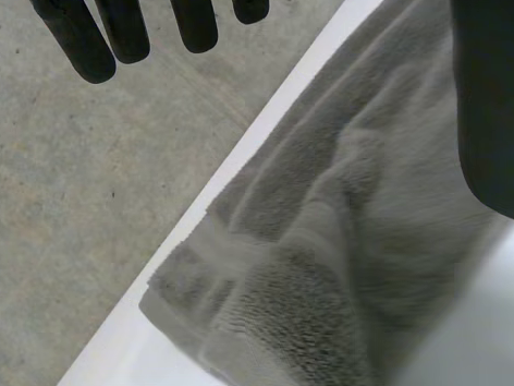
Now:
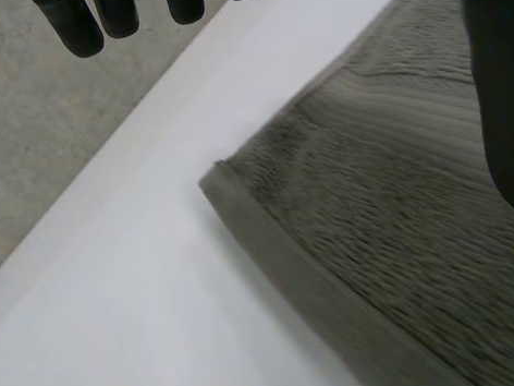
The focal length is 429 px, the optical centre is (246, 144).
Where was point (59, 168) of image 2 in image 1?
[86, 317]
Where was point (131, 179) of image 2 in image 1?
[148, 332]
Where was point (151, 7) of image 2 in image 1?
[164, 167]
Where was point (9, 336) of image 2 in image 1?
out of view
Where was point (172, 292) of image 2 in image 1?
out of view
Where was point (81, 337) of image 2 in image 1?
out of view
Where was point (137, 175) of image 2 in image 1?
[153, 328]
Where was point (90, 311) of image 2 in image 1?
out of view
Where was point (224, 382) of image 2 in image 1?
out of view
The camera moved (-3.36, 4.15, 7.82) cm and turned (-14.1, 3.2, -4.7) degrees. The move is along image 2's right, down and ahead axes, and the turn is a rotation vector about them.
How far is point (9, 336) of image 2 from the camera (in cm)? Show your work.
Match in image 1: out of view, so can't triangulate
Depth: about 36.1 cm
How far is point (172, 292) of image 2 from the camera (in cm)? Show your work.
Match in image 1: out of view, so can't triangulate
Depth: about 23.2 cm
